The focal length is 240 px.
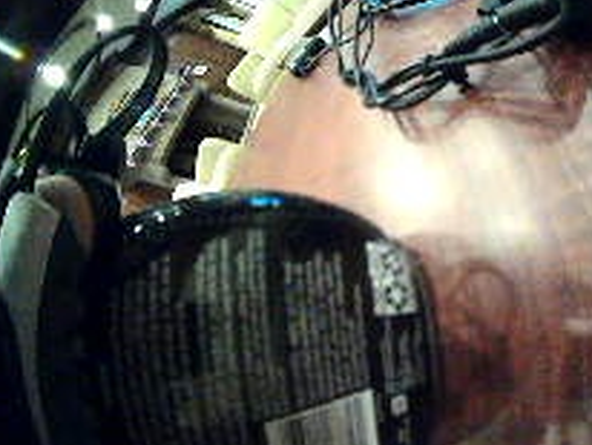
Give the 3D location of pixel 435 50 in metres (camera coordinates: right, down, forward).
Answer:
(0.074, -0.109, 0.100)

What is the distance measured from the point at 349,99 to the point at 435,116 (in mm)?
97

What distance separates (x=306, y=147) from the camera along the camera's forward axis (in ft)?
0.723

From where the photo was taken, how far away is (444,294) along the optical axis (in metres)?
0.075

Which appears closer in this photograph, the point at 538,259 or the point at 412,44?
the point at 538,259

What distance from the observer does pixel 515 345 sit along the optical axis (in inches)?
1.75

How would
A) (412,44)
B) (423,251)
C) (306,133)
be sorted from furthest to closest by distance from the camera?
(306,133), (412,44), (423,251)

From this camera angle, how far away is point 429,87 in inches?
3.30

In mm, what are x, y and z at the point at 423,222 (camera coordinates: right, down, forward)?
(54, -1, 91)

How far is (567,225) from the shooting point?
1.47 inches

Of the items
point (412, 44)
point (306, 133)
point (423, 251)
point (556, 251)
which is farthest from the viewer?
point (306, 133)

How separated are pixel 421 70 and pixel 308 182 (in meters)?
0.126

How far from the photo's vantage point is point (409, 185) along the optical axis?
0.103 m

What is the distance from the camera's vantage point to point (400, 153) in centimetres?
11.2

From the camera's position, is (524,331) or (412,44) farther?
(412,44)

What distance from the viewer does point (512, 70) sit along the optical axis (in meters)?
0.058

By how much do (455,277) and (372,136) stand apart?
10.1 cm

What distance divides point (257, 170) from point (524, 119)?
1.126 feet

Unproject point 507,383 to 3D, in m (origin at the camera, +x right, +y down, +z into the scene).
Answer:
(0.066, 0.054, 0.042)

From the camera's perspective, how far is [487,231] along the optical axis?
0.211 feet

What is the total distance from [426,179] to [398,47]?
12.3 centimetres

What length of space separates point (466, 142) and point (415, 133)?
0.106 ft
